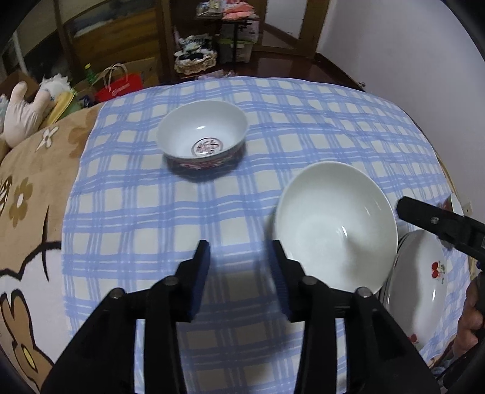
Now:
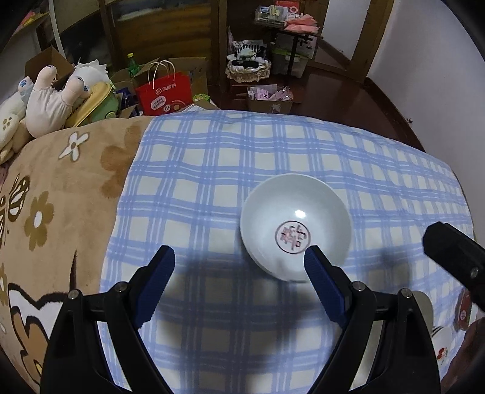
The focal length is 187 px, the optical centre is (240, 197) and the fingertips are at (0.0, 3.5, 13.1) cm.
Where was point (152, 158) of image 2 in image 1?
[105, 124]
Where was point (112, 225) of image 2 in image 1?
[75, 175]
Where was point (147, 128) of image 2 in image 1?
[101, 108]
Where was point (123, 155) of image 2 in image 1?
[84, 130]
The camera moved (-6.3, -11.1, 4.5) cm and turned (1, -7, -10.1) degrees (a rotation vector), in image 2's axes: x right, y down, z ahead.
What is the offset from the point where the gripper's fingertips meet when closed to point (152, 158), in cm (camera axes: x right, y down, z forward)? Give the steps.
In image 1: (105, 124)
Lens distortion: too large to triangulate
Depth: about 24.3 cm
Right of the camera: about -12.5 cm
Down from the camera: about -5.6 cm
From the fingertips = (right, down, depth) - fingertips = (-12.5, -5.6, 24.3) - (0.0, 3.5, 13.1) = (-12.5, -9.1, 11.2) cm
Between the fingers? no
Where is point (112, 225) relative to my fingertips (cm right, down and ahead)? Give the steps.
In image 1: (75, 175)
Lens distortion: too large to triangulate
Depth: about 19.8 cm
Right of the camera: about -16.5 cm
Down from the camera: about 3.6 cm
From the fingertips = (right, down, depth) - fingertips = (-16.5, 3.6, 19.8) - (0.0, 3.5, 13.1) = (-16.5, 0.1, 6.7) cm
Between the fingers? no
